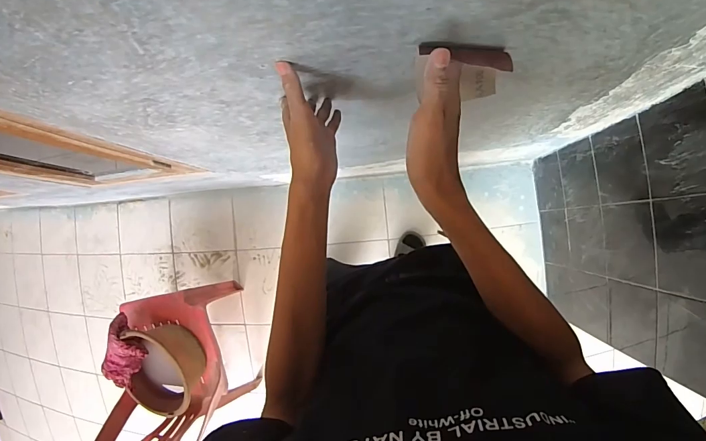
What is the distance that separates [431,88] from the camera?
0.305 metres

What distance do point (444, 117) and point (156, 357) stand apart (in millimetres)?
1210

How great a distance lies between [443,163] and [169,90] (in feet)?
1.046

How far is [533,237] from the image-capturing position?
1513 mm

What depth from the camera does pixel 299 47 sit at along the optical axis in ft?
1.178

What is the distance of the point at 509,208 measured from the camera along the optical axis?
1.530 metres

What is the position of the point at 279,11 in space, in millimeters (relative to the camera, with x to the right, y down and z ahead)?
(-60, -158, 285)

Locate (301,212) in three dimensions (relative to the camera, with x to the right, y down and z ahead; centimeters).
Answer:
(-5.2, -0.7, 41.6)

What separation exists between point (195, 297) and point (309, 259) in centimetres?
96.1

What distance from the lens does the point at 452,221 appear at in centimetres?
36.1

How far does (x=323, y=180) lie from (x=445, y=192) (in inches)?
5.41

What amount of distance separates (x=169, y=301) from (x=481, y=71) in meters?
1.161

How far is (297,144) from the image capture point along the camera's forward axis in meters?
0.412

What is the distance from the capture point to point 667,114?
24.00 inches

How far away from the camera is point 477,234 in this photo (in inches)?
14.53

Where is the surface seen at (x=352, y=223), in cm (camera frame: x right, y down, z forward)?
(-0.2, 1.1, 158.2)

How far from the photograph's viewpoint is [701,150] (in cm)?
52.6
